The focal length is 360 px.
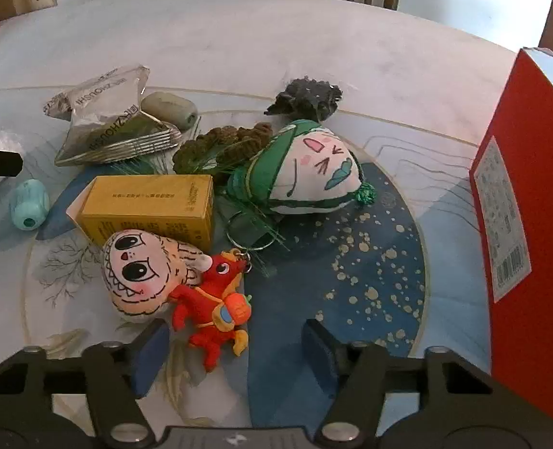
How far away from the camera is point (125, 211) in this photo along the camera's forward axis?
17.4 cm

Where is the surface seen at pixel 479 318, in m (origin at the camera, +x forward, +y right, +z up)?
(0.175, 0.116, -0.051)

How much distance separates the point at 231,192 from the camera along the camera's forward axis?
19.4 centimetres

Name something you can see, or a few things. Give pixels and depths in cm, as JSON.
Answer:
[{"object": "table", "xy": [335, 31], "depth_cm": 37.6}, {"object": "red dragon toy", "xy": [213, 305], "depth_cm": 15.7}, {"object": "yellow box", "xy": [150, 209], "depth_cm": 17.5}]

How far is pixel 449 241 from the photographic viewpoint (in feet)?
0.673

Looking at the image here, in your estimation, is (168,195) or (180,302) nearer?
(180,302)

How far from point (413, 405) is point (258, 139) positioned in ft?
0.509

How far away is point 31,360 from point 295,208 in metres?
0.148

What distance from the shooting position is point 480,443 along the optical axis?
47 mm

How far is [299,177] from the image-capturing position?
18.3 centimetres

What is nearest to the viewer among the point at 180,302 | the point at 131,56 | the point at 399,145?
the point at 180,302

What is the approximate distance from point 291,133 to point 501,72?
1.131ft

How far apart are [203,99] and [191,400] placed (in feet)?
0.766

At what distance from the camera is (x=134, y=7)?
1.494 ft

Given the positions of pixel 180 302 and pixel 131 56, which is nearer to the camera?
pixel 180 302

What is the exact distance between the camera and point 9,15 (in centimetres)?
55.8

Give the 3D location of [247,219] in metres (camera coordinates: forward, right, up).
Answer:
(0.209, -0.017, 0.003)

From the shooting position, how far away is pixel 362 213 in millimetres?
216
